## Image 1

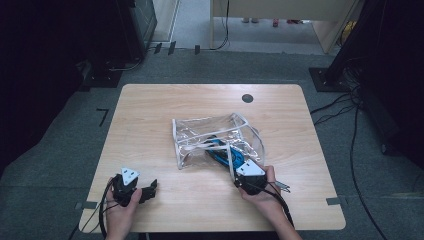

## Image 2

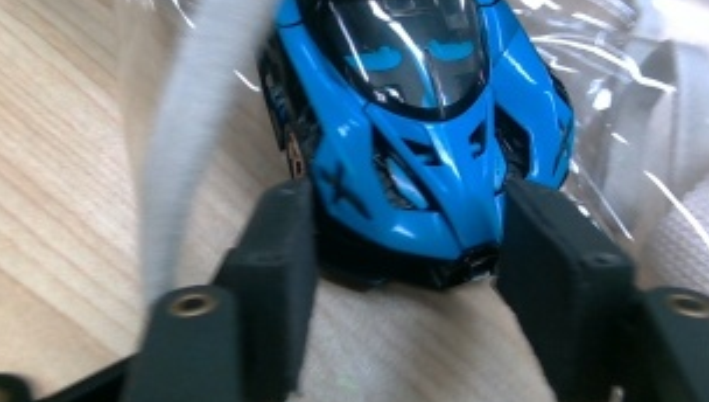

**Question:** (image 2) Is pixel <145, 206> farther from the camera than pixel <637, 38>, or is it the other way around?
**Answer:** pixel <637, 38>

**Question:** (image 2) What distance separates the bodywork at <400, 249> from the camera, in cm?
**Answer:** 9.3 cm

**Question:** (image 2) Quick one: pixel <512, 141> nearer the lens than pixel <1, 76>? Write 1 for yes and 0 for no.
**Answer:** 1

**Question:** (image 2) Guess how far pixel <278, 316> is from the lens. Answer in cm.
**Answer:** 6.8 cm

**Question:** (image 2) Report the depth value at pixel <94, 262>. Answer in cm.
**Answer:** 11.0 cm

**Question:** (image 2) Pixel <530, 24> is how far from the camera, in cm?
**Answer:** 18.3 cm

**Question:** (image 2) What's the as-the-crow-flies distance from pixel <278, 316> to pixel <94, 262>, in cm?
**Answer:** 6.2 cm

